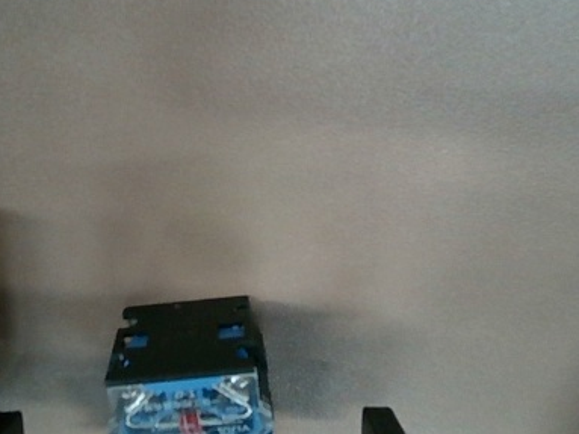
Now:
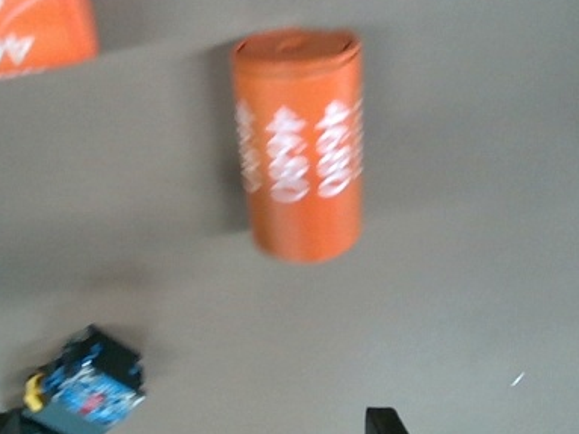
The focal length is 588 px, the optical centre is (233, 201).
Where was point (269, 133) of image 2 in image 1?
out of view
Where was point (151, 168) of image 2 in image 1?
out of view
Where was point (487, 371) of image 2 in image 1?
out of view
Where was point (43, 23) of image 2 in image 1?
out of view
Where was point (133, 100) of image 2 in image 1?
out of view
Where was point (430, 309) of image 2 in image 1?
out of view
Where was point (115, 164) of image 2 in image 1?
out of view
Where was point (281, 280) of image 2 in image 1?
out of view
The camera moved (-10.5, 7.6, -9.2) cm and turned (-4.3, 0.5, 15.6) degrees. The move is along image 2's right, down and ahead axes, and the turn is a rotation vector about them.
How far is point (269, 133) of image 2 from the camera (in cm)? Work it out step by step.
Same point in image 1: out of view, so can't triangulate
Estimated depth ≈ 20.2 cm
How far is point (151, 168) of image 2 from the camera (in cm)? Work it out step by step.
Same point in image 1: out of view, so can't triangulate
Estimated depth ≈ 24.1 cm
